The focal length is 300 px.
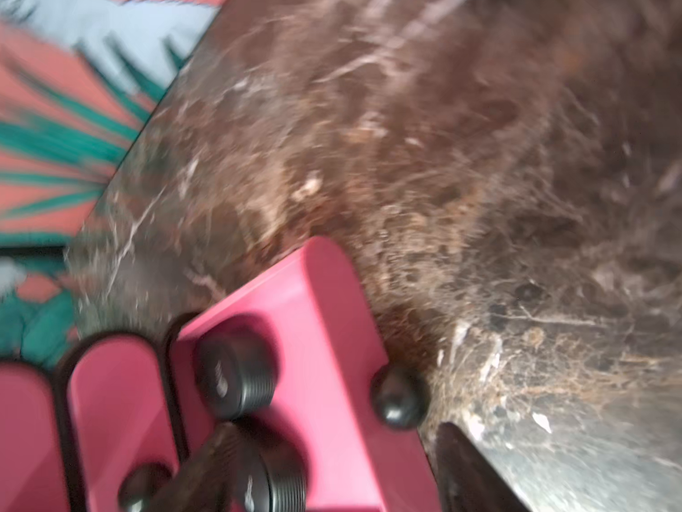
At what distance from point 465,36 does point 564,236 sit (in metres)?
0.10

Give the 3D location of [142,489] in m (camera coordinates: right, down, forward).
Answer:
(-0.116, 0.127, 0.171)

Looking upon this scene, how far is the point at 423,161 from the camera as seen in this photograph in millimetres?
163

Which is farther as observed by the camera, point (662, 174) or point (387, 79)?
point (387, 79)

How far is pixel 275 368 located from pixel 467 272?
0.460 feet

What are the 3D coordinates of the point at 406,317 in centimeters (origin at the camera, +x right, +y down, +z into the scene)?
(3.7, 3.3, 17.4)

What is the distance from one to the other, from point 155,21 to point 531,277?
36.8 centimetres

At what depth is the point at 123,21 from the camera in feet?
0.92

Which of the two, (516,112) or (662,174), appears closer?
(662,174)

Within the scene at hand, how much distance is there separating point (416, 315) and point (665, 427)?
101 millimetres

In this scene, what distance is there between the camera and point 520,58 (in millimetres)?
136

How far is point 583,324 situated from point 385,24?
0.556 feet

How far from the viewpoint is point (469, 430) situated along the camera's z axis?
157mm

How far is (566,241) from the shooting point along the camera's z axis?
13.0 centimetres

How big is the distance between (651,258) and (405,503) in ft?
0.46

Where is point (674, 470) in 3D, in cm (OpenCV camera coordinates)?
(12.4, 7.4, 11.4)

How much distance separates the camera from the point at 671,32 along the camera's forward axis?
11.0 centimetres

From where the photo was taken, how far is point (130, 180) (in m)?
0.38

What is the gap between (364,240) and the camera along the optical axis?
0.19 meters

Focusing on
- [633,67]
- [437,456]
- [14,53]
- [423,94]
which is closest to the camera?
[437,456]

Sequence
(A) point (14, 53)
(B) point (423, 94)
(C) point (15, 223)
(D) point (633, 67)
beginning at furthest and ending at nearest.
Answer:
1. (C) point (15, 223)
2. (A) point (14, 53)
3. (B) point (423, 94)
4. (D) point (633, 67)

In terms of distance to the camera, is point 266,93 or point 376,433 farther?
point 266,93

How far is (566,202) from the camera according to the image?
12.9 cm
